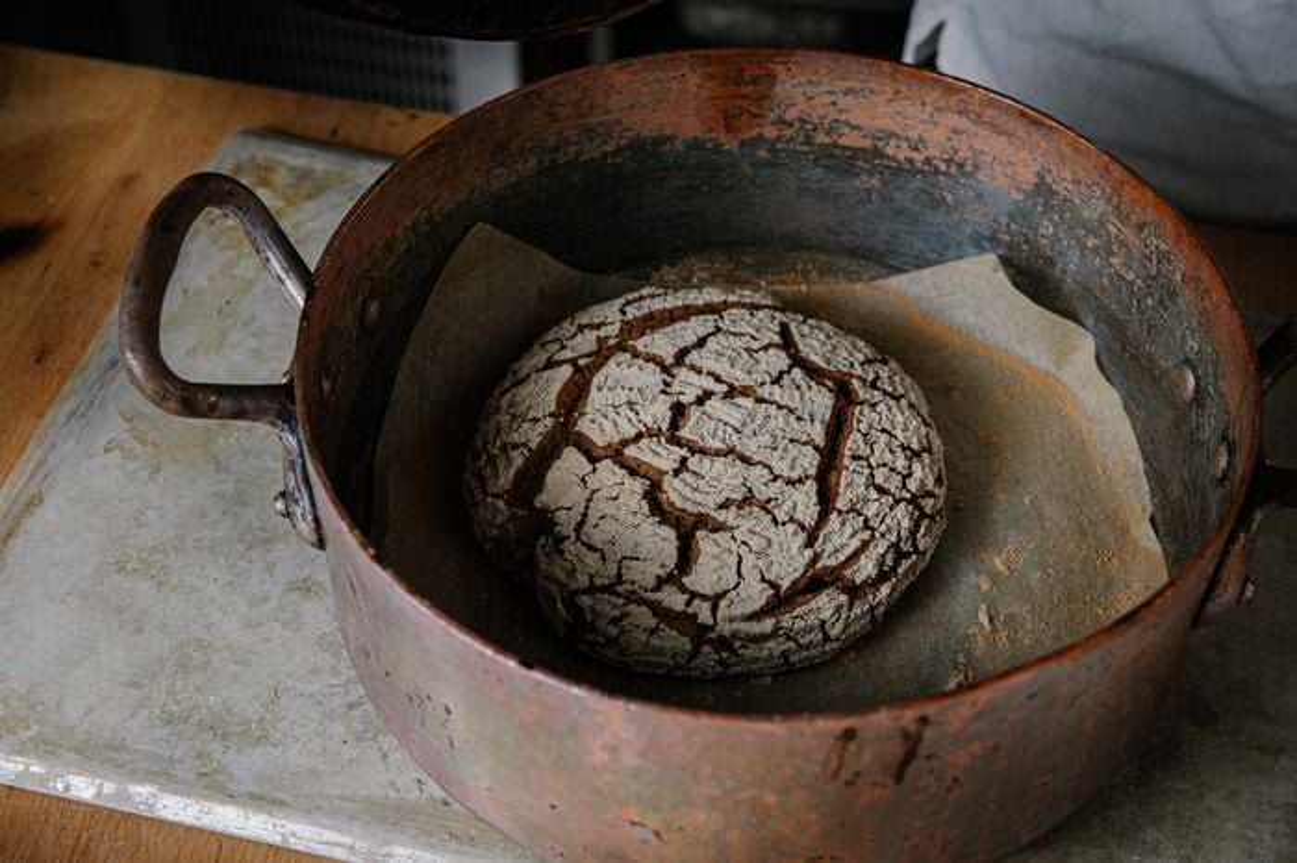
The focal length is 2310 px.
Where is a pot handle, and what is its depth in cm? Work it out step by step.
Pixel: (217, 395)
Edge pixels: (176, 184), (310, 543)
Size in pixels = √((310 - 176)² + (543 - 184)²) = 383 px
Real size ≈ 15.0 cm
Distance from the camera = focal length · real size / size in pixels = 2310 · 15.0 / 383 = 90.5 cm
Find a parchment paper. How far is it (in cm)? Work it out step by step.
Pixel: (984, 410)
Edge pixels: (390, 415), (1145, 504)
Size in pixels = √((1145 - 390)² + (504 - 415)²) = 760 px
Real size ≈ 34.7 cm
Distance from the camera = focal length · real size / size in pixels = 2310 · 34.7 / 760 = 105.5 cm
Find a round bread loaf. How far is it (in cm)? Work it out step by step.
Pixel: (706, 484)
Edge pixels: (469, 458), (944, 506)
Size in pixels = √((944 - 469)² + (506 - 458)²) = 477 px
Real size ≈ 20.4 cm
Distance from the camera = focal length · real size / size in pixels = 2310 · 20.4 / 477 = 98.8 cm
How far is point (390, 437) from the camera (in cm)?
103.9
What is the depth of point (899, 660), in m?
0.998
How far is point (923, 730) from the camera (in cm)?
80.2
